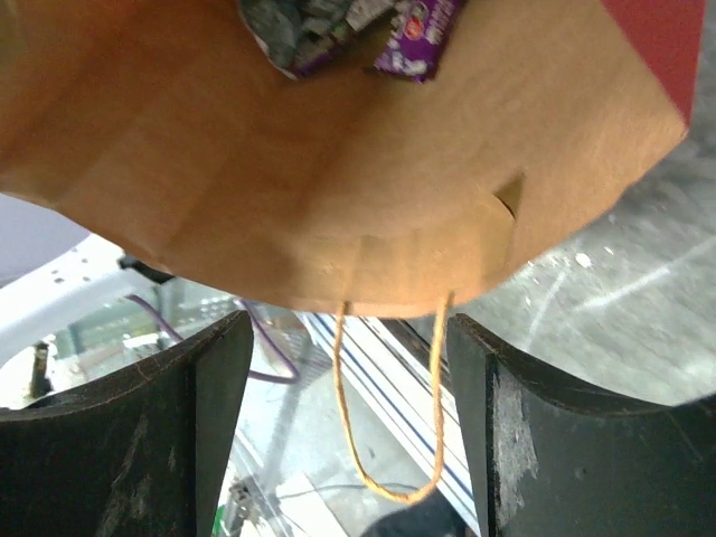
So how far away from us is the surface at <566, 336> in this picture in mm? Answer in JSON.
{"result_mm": 273}
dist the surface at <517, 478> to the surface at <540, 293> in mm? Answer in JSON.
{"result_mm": 221}
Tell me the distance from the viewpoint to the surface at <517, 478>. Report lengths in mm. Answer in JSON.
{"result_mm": 78}
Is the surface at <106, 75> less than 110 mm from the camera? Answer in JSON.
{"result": false}
